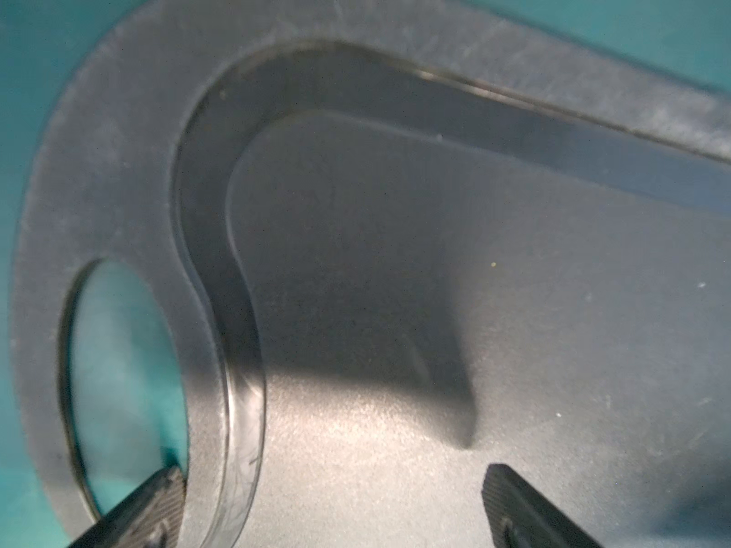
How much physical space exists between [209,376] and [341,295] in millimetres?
39

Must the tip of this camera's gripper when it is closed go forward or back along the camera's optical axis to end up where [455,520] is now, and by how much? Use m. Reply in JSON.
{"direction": "forward", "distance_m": 0.018}

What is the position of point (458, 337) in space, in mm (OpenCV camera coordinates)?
(26, 17, 89)

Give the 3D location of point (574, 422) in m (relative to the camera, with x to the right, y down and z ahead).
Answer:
(0.067, 0.045, 0.104)

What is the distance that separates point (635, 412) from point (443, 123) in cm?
10.8

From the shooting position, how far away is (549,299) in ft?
0.293

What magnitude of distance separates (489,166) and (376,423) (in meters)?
0.073

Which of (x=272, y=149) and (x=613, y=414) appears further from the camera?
(x=613, y=414)

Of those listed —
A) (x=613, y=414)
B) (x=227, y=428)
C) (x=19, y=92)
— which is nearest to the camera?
(x=19, y=92)

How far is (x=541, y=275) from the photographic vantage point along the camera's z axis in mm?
87

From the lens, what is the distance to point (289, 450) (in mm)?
89

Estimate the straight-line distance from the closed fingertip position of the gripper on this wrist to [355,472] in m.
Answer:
0.007

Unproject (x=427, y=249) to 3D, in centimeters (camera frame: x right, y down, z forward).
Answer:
(1.6, -0.6, 8.1)

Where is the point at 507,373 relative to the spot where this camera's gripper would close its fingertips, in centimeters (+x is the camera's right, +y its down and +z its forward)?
(5.0, -2.7, 0.2)

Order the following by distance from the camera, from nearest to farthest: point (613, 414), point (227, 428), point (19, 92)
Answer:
point (19, 92)
point (227, 428)
point (613, 414)

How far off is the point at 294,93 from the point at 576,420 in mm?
122

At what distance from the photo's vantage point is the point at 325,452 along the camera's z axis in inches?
3.60

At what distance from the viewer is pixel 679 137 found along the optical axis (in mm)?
80

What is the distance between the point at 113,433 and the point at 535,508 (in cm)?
11.2

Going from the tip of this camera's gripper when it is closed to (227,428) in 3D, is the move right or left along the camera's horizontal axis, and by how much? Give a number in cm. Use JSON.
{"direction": "left", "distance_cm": 2.9}

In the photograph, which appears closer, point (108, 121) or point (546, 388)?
point (108, 121)

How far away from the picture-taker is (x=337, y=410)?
88 millimetres

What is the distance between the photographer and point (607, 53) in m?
0.072

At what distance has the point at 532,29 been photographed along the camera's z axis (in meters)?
0.069

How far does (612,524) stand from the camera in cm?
12.7

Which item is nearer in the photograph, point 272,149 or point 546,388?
point 272,149

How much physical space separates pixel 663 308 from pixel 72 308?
0.520ft
